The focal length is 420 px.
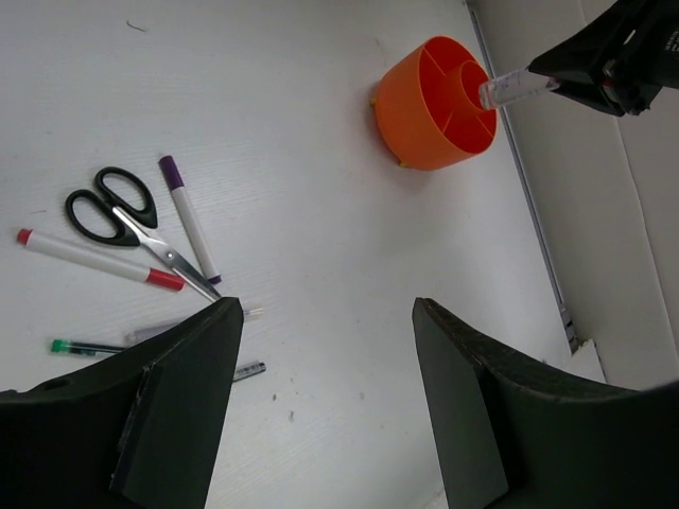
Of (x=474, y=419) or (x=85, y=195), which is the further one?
(x=85, y=195)

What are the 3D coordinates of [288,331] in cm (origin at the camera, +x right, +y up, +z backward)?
(-5.5, -7.2, -42.1)

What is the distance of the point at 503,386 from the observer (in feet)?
0.229

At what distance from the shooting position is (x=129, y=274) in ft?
1.113

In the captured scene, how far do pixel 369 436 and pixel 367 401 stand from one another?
0.038m

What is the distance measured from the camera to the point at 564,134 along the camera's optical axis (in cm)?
72.9

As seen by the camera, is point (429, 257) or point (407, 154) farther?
point (429, 257)

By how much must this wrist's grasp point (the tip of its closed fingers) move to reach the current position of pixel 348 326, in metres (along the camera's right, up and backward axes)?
(0.012, -0.057, -0.317)

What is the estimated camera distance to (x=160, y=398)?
0.083 meters

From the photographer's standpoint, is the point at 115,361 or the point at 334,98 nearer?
the point at 115,361

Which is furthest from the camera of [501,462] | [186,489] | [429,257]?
[429,257]

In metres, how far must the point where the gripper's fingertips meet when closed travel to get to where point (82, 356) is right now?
0.260

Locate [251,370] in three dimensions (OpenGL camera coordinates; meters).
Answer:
(-0.085, -0.103, -0.387)

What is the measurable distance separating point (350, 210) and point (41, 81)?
0.311m

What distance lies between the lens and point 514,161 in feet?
2.416

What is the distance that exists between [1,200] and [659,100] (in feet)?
2.690

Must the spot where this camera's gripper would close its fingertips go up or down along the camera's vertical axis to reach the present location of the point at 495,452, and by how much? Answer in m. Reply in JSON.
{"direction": "down", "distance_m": 0.017}

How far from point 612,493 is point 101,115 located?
16.16 inches

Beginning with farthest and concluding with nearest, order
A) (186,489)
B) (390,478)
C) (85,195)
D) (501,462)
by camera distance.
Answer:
(390,478)
(85,195)
(186,489)
(501,462)

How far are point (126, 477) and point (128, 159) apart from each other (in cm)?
34.4

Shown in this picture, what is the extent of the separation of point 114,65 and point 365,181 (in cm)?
28.6

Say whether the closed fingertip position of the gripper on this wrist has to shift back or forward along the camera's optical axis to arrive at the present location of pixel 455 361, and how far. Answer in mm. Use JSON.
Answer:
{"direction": "back", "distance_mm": 55}

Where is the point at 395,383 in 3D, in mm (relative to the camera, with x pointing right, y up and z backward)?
(63, -147, -494)

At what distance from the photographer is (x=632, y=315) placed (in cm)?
72.9

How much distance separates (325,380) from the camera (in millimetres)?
438

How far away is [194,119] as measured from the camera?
39.6cm

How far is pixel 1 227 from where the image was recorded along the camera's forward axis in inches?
11.72
